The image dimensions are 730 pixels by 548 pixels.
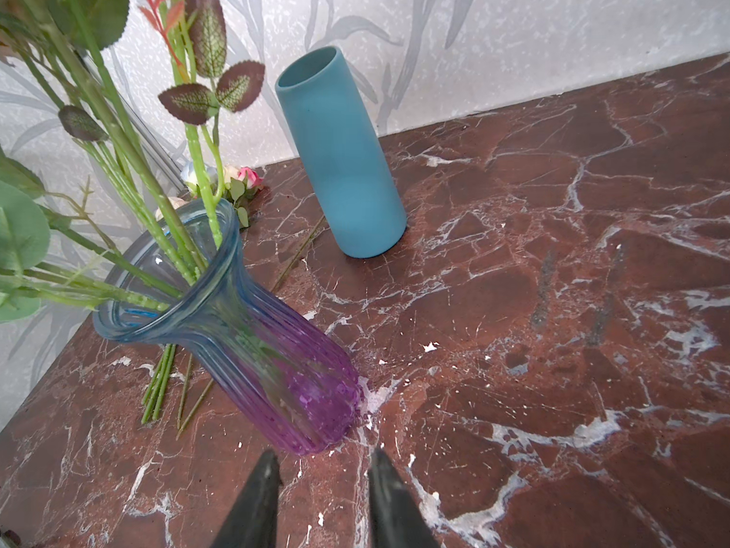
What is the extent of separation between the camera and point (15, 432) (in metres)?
0.46

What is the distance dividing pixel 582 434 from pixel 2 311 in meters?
0.37

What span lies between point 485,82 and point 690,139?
271mm

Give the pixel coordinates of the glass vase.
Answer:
[270, 369]

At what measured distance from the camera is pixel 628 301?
0.31 metres

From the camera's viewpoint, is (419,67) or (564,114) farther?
(419,67)

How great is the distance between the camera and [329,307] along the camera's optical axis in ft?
1.35

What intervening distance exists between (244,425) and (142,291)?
21.1 cm

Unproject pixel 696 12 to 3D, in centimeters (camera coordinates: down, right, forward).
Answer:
(-29.8, 39.8, 46.7)

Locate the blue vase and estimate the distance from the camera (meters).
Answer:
(341, 155), 0.334 meters

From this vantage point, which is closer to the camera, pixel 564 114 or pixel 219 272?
pixel 219 272

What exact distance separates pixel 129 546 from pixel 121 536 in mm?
18

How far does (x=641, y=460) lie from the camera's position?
246 mm

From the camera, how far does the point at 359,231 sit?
1.315 feet

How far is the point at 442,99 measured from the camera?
593 millimetres

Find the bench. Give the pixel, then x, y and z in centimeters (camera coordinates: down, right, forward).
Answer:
(567, 289), at (1.4, 18.6, 33.4)

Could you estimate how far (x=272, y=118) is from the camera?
0.68m

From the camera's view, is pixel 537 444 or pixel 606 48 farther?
pixel 606 48

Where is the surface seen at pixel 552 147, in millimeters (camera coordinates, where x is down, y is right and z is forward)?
(-150, 234, 455)

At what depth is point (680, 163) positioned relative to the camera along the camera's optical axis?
38.1 cm
